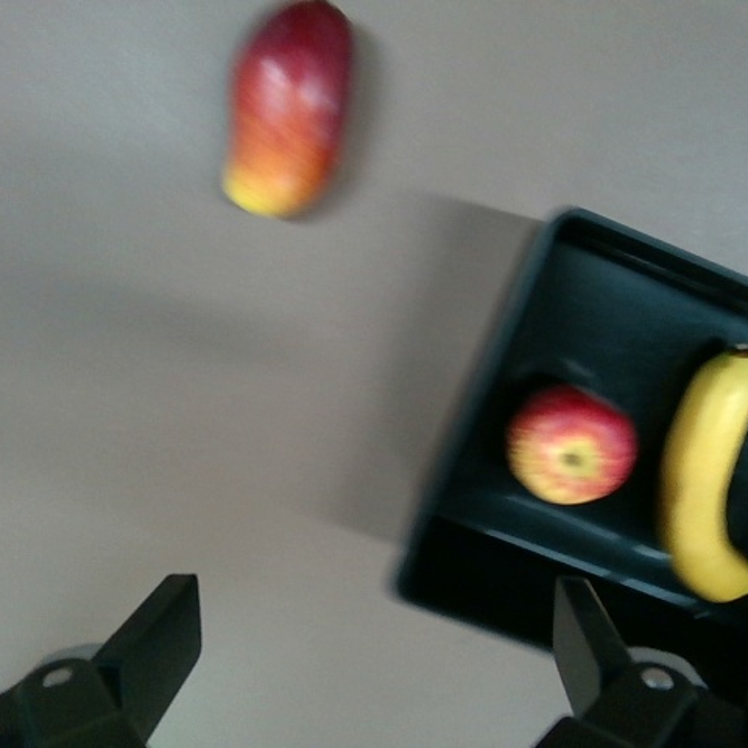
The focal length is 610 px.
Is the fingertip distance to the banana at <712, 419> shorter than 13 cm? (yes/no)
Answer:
no
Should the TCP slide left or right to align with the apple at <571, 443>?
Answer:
right
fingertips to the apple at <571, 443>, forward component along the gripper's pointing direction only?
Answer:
193 mm
